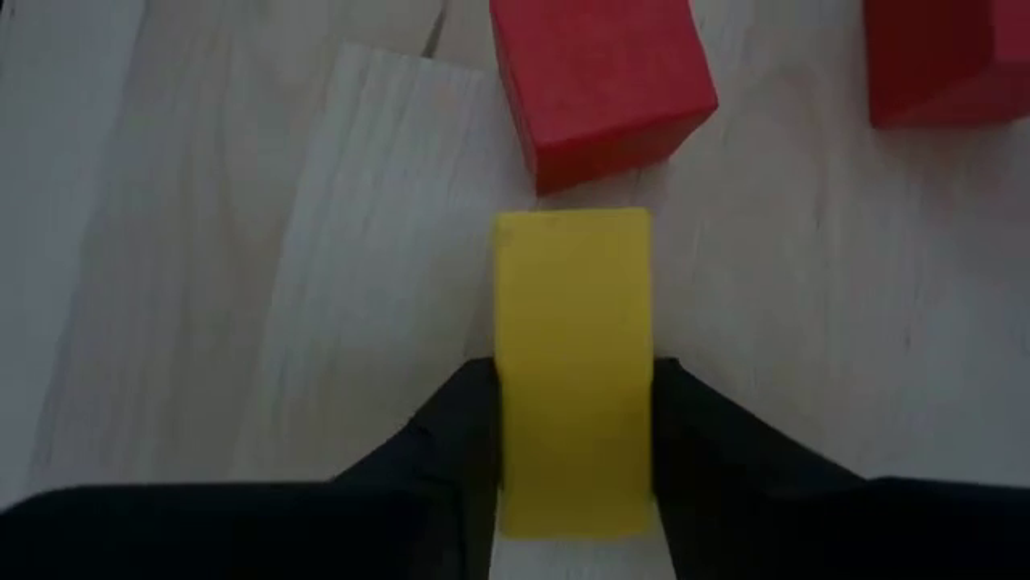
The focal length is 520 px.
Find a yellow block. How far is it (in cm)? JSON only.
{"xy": [572, 290], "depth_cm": 8.4}
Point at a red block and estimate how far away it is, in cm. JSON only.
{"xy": [599, 81], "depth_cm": 7.0}
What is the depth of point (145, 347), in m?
0.102
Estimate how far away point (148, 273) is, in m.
0.102
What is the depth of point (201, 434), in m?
0.101
